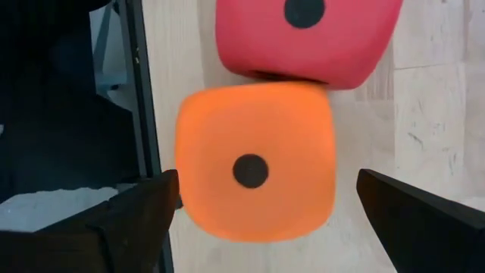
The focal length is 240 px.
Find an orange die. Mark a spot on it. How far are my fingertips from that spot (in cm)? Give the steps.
Where the fingertips would meet: at (267, 178), depth ≈ 10.9 cm
Orange die: at (254, 162), depth ≈ 11.2 cm
Forward = object depth - fingertip depth = 11.2 - 10.9 = 0.3 cm
Right of the fingertips ≈ -0.6 cm
Down from the fingertips ≈ -0.7 cm
Straight-line distance = sqrt(forward^2 + right^2 + down^2) = sqrt(0.3^2 + (-0.6)^2 + (-0.7)^2) = 1.0 cm
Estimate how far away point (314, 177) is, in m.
0.113
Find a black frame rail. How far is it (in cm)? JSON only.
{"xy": [139, 92], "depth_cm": 18.8}
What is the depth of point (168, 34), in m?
0.178
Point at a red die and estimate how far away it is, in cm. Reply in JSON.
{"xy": [302, 38], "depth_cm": 10.1}
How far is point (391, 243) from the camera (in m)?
0.084
